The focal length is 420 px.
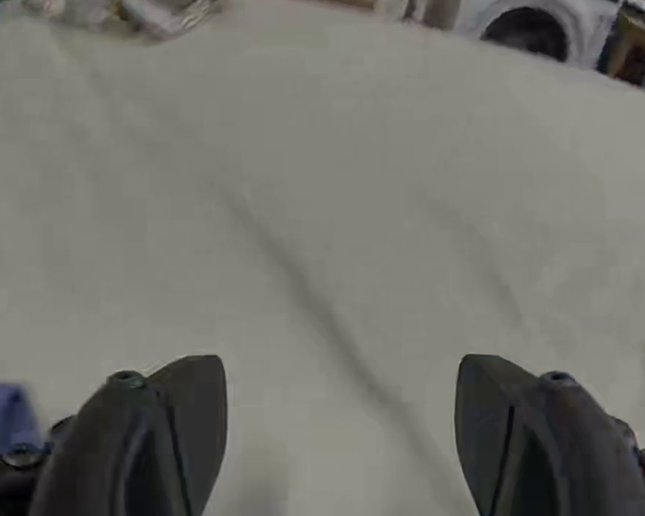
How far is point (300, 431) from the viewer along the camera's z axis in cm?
21.3

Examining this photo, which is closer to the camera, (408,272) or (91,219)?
(91,219)

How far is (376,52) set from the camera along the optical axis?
24.58 inches

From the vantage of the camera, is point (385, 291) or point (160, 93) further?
point (160, 93)

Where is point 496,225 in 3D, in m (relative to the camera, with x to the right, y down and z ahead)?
(0.163, -0.026, 0.370)

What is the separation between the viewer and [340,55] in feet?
1.87

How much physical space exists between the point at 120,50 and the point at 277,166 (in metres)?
0.28

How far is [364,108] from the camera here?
0.47m

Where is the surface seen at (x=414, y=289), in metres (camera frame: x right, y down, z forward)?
(0.065, 0.024, 0.295)

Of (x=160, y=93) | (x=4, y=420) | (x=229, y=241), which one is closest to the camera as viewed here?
(x=4, y=420)

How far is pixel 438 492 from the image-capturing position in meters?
0.20

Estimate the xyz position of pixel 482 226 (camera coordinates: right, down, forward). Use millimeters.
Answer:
(145, -25, 361)

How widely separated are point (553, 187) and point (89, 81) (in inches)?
21.25

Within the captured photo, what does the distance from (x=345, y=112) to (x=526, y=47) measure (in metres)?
1.16

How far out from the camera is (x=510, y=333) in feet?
0.94

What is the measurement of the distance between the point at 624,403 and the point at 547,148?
0.39 m

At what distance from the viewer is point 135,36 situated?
457 mm

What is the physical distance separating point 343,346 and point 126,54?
0.42m

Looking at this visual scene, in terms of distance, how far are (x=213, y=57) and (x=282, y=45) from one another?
13.0 cm

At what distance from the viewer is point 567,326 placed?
11.82 inches

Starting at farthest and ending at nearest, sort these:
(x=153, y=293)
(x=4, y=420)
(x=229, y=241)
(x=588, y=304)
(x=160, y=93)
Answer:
1. (x=160, y=93)
2. (x=588, y=304)
3. (x=229, y=241)
4. (x=153, y=293)
5. (x=4, y=420)

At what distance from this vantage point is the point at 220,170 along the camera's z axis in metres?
0.33

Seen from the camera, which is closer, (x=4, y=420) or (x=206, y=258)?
(x=4, y=420)
